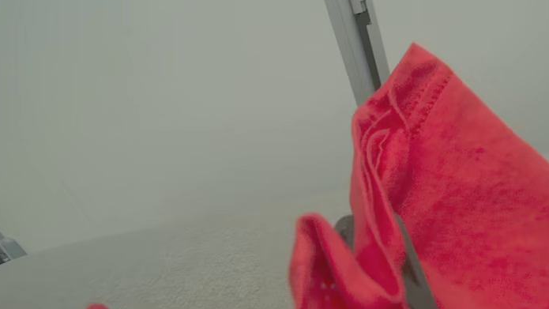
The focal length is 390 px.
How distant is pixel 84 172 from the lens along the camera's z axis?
2.949 feet

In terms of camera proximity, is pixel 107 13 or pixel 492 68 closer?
pixel 492 68

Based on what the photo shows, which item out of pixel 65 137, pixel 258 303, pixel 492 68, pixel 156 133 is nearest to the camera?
pixel 258 303

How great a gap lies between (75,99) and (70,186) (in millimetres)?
215

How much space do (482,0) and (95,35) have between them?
0.621 meters

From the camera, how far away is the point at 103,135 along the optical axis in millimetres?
839

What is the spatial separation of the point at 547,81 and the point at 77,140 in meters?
0.855

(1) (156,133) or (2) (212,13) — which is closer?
(2) (212,13)

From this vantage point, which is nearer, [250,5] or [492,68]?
[492,68]

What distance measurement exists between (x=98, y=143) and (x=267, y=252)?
0.638m

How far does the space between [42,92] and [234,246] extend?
0.651 metres

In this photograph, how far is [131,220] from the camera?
925 mm

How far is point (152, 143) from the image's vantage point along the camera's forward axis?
2.662 ft

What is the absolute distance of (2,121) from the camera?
0.900 metres

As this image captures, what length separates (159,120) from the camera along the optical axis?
0.782 metres

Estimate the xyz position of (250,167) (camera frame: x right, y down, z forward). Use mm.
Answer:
(-42, 26, 764)

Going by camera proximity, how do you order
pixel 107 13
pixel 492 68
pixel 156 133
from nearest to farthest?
pixel 492 68
pixel 107 13
pixel 156 133

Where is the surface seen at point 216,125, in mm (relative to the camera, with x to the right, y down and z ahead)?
(-100, -51, 747)

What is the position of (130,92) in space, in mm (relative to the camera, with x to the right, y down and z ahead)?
(-247, -108, 773)

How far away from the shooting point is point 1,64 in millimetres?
836

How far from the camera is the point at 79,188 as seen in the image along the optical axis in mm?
927

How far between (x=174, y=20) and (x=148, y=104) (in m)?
0.167

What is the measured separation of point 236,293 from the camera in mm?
280
